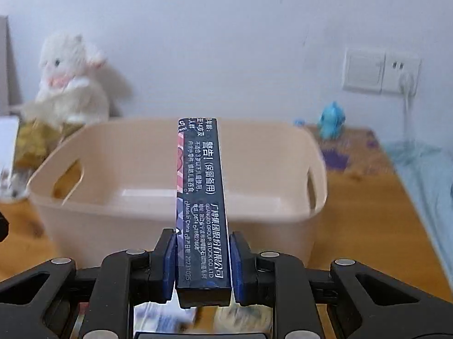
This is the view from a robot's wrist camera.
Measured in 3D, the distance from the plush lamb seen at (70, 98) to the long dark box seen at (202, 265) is 60.7 centimetres.
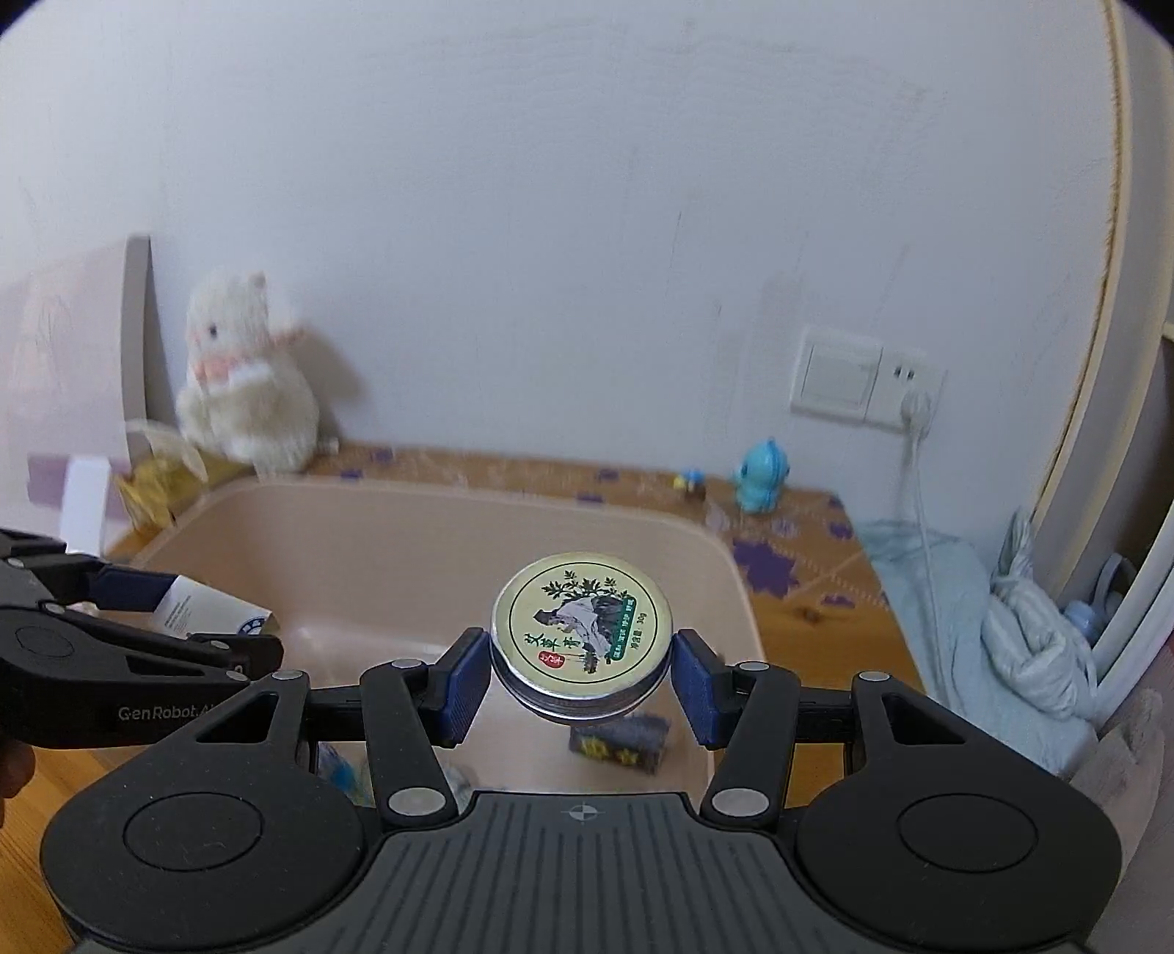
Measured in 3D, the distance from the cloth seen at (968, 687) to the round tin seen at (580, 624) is 46.8 centimetres.
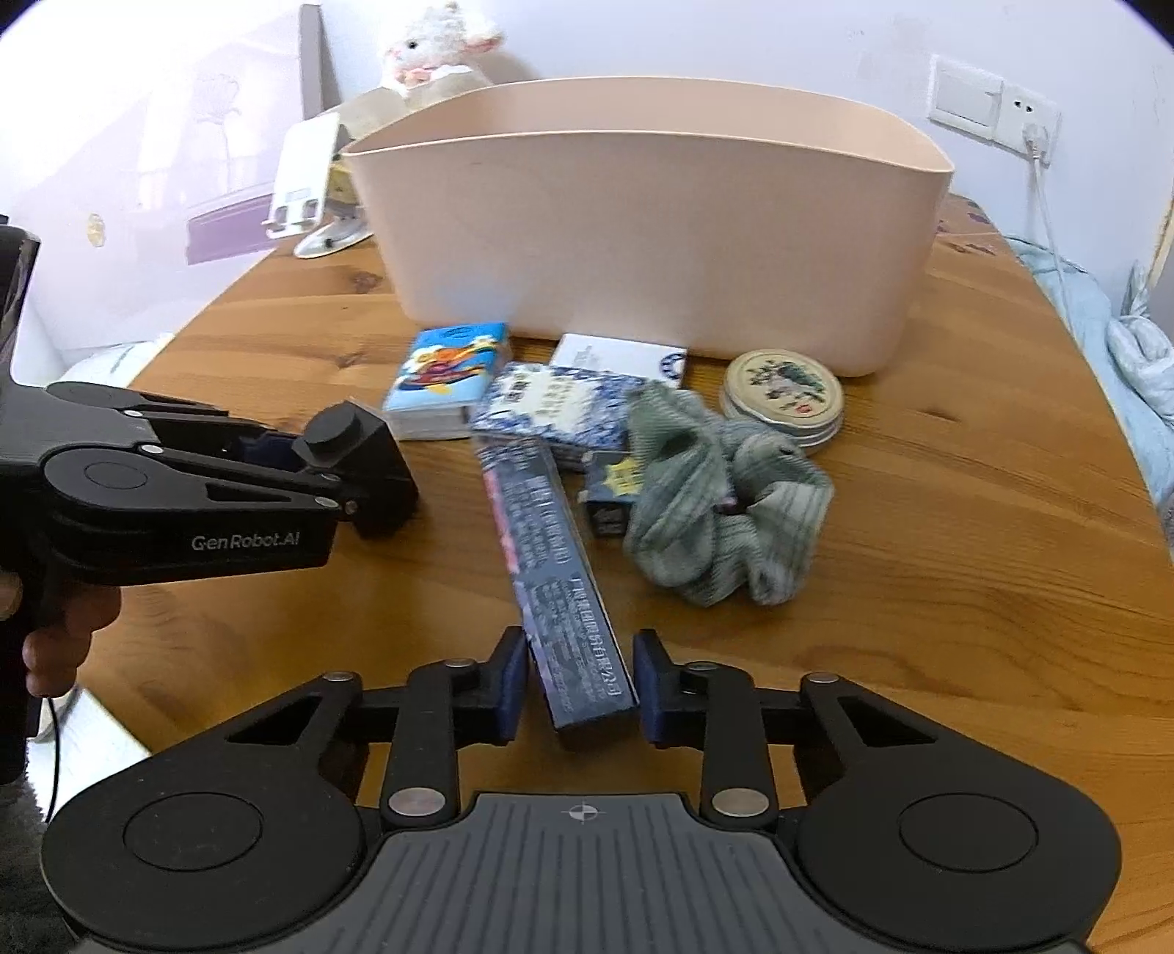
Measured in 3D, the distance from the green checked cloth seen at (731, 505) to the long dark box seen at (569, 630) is 6.2 centimetres.
